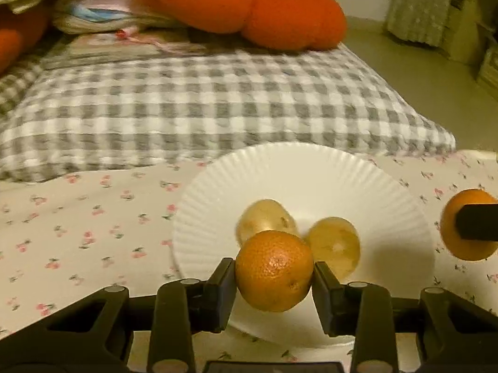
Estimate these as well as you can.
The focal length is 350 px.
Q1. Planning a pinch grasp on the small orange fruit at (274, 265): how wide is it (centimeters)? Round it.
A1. Around 3 cm across.

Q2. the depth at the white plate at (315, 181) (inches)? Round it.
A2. I'd say 13 in.

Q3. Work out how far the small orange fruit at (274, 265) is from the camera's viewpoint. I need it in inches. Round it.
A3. I'd estimate 5 in.

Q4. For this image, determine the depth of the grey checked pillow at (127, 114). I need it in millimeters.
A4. It's 342 mm away.

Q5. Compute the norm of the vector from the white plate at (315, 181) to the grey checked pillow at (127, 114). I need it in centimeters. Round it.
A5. ~21 cm

